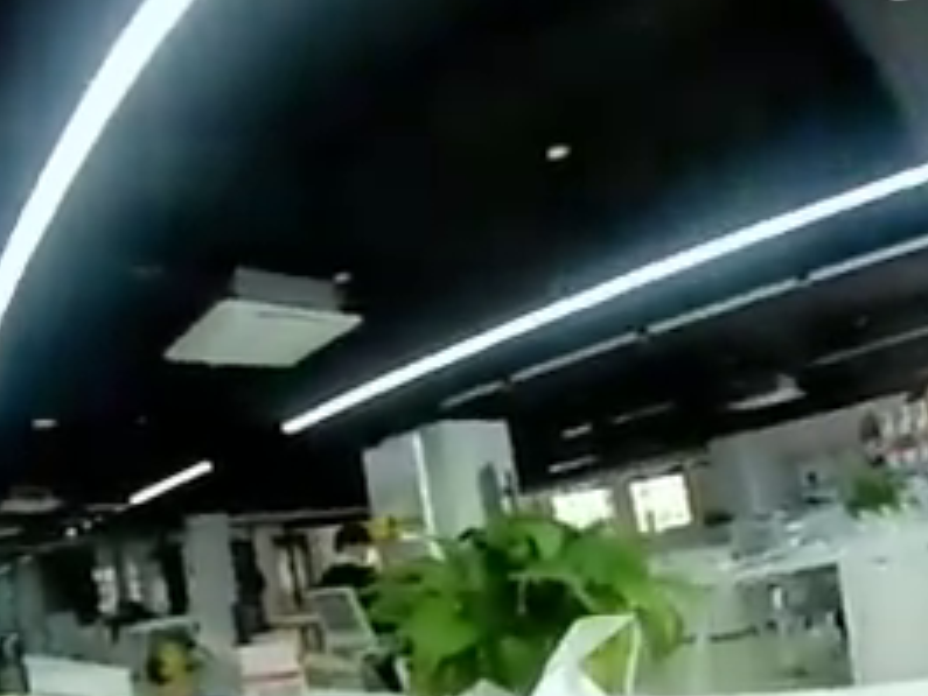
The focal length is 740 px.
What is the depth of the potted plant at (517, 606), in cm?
82.2
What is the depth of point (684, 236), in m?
3.906
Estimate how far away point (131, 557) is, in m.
5.109
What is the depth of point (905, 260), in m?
4.493
